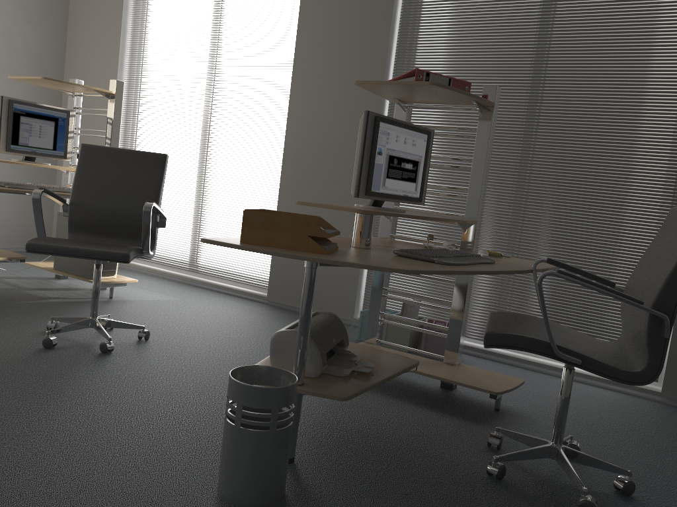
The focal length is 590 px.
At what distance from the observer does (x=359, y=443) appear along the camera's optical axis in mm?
2258

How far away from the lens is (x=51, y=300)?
155 inches

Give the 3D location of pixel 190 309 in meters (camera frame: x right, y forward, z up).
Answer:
(-1.05, 4.14, -0.40)

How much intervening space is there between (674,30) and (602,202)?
102 centimetres

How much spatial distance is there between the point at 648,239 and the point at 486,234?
944mm

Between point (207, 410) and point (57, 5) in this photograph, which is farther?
point (57, 5)

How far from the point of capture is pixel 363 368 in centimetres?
221

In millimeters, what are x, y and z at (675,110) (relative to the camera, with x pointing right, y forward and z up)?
(1898, 3304, 807)

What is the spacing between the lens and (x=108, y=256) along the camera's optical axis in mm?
2815

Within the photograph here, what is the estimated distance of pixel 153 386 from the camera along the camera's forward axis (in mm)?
2584

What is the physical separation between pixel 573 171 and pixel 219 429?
2.60 metres

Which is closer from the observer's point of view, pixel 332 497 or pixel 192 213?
pixel 332 497

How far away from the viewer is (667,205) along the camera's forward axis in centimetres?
334

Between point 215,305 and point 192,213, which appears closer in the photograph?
point 215,305

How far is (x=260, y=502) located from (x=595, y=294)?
8.52 ft

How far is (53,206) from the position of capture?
6.02m

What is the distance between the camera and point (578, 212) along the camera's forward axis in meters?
3.58

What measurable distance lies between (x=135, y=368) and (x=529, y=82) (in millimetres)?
2861

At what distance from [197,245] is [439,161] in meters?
2.30

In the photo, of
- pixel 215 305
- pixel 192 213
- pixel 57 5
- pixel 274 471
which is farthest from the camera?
pixel 57 5

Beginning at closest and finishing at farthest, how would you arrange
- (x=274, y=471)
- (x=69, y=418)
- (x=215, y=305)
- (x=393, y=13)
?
(x=274, y=471), (x=69, y=418), (x=393, y=13), (x=215, y=305)

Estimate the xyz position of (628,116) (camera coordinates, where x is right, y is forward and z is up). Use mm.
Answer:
(1693, 3423, 801)

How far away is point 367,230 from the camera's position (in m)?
2.37
